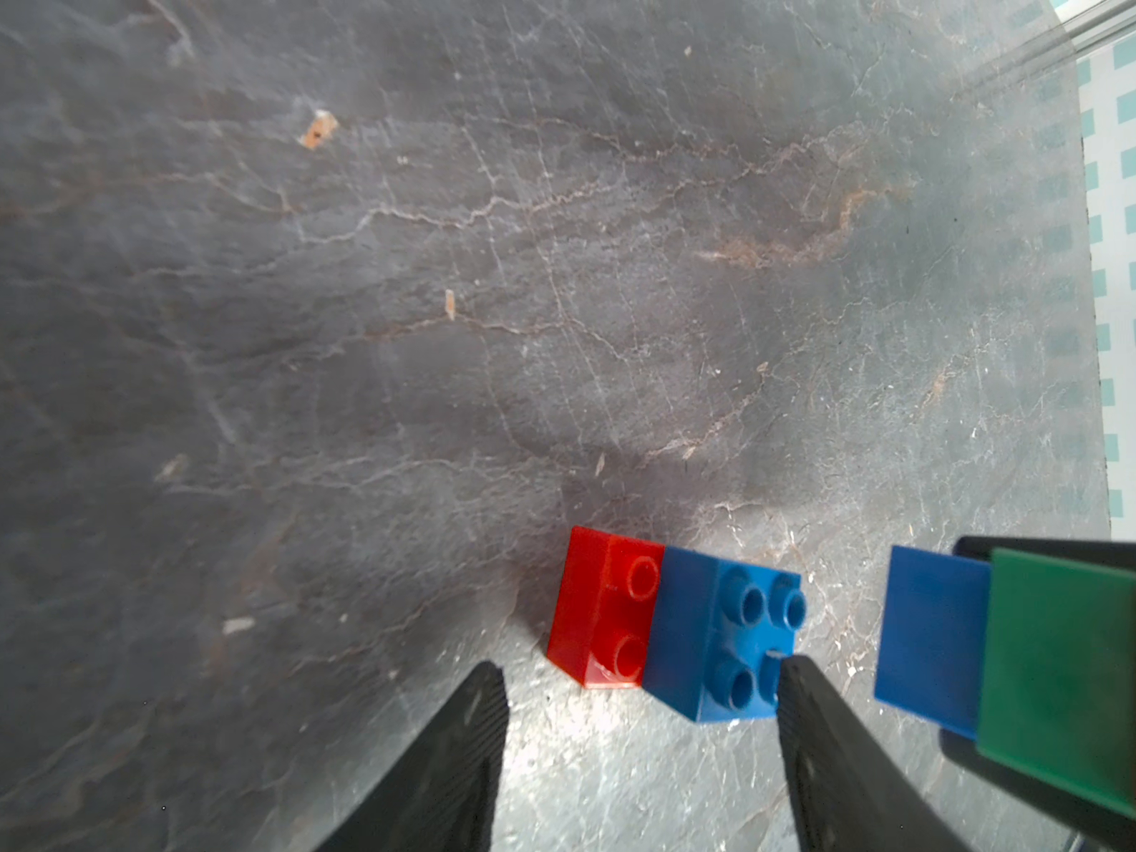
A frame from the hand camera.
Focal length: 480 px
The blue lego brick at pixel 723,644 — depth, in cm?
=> Maybe 10.5 cm.
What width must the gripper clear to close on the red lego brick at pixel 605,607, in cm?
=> Close to 2.4 cm.
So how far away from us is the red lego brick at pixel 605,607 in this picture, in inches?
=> 4.3 in or so.
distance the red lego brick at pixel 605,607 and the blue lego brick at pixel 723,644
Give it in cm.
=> I'd say 2.7 cm.
